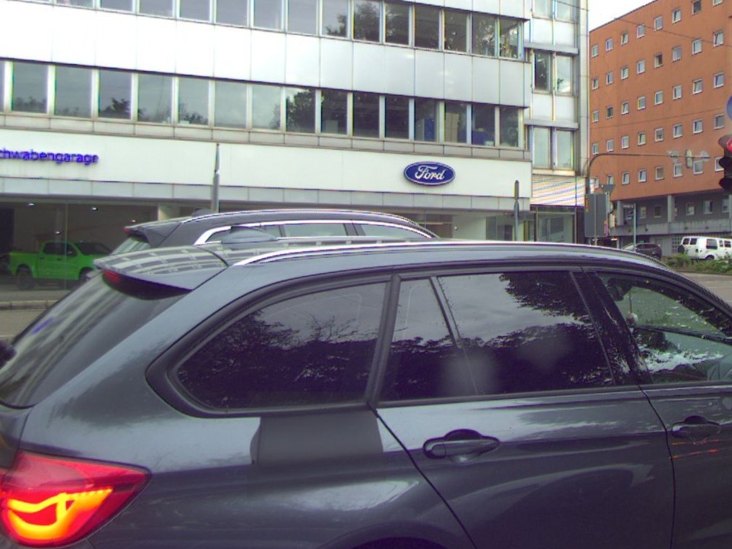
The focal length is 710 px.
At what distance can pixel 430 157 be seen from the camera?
87.9ft

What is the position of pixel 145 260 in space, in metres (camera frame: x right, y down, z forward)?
(-0.65, -0.04, 2.16)

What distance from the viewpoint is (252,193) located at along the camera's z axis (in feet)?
81.9

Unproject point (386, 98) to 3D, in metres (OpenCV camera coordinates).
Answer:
(0.92, -7.26, 29.97)

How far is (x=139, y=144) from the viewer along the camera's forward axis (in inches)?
932

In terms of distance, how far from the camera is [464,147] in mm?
27401

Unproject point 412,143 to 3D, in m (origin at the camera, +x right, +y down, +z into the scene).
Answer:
(1.81, -4.80, 26.75)

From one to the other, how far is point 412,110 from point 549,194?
26.3 ft

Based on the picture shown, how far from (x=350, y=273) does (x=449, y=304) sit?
1.12 m

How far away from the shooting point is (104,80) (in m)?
25.4

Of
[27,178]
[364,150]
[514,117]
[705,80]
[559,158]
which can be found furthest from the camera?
[705,80]

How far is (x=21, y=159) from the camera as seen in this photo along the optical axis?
22.6 m

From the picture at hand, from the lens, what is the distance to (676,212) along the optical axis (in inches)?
2971

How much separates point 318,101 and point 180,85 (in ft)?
16.3

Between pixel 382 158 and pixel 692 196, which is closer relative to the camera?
pixel 382 158

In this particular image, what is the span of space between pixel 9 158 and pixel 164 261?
76.0 feet

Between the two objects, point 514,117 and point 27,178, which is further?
point 514,117

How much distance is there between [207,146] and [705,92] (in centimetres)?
5917

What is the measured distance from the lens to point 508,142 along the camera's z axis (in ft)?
92.7

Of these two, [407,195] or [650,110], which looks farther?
[650,110]

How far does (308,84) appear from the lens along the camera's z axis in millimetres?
27999

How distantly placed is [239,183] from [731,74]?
57206mm

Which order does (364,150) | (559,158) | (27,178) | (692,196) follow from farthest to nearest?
1. (692,196)
2. (559,158)
3. (364,150)
4. (27,178)
